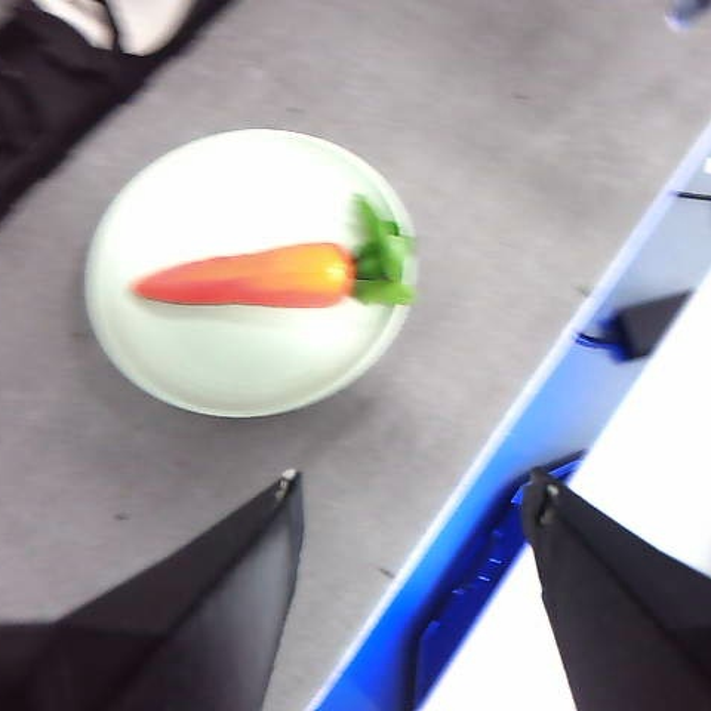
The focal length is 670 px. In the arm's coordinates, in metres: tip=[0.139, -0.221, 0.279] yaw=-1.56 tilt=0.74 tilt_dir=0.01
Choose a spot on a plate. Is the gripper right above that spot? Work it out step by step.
Plate: pixel (214, 363)
Where the gripper would land: (417, 582)
Error right in the picture ≈ -0.126 m
Error up in the picture ≈ 0.130 m
Picture right, in the arm's axes = (cos(yaw), sin(yaw)) = (cos(-1.56), sin(-1.56)) = (0.011, -1.000)
Picture up, in the arm's axes = (-sin(yaw), cos(yaw)) = (1.000, 0.011)
Move = error right × picture right + error up × picture up = -0.126 × (0.011, -1.000) + 0.130 × (1.000, 0.011) = (0.129, 0.127) m
New position = tip + move = (0.139, -0.221) + (0.129, 0.127) = (0.268, -0.094) m
Distance to move = √(0.129² + 0.127²) = 0.181 m
Lined up (within 0.02 m)? 0.181 ≥ 0.02, so no
